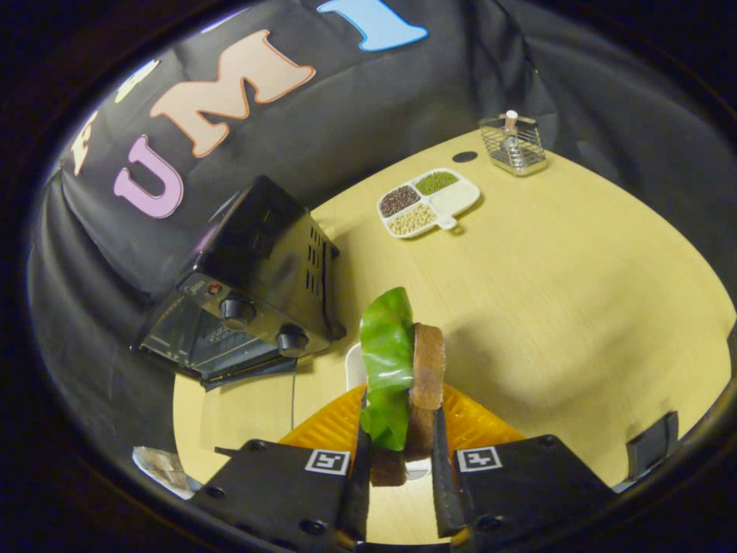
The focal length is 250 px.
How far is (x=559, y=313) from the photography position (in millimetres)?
181

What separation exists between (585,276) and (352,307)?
0.895 feet

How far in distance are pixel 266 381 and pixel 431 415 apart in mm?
303

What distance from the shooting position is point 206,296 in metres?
0.193

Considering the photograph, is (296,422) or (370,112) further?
(370,112)

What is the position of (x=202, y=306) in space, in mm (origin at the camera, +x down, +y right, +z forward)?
(29, -159, 200)

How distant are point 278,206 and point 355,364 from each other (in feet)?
0.809

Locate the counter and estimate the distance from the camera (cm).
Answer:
(557,292), 19.1 cm

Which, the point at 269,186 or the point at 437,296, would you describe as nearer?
the point at 437,296

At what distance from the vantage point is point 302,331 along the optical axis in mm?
252

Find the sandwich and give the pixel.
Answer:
[408,376]

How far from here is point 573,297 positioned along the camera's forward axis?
0.587 ft

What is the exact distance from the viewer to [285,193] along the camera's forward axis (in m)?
0.345

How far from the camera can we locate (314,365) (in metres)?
0.288

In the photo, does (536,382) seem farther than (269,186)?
No

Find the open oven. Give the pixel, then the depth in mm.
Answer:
[250, 292], 205 mm

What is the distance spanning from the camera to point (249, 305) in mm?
209

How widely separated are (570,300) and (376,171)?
54.0 centimetres

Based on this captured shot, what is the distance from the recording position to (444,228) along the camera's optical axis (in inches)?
11.87

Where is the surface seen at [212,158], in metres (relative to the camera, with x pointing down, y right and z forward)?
(-0.343, -0.412, 0.481)
